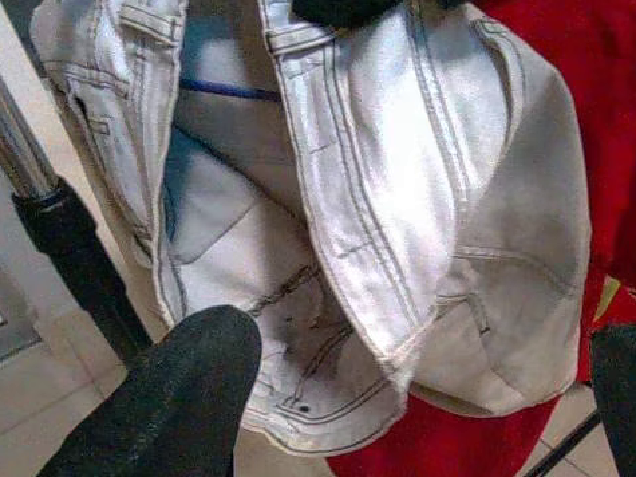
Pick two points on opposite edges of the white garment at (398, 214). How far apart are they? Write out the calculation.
True span ~ 24.8 cm
Edge pixels: (130, 214), (587, 214)
Span in pixels = 587 - 130 = 457 px
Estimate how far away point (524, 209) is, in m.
0.308
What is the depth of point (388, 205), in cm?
24.0
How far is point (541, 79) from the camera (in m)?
0.263
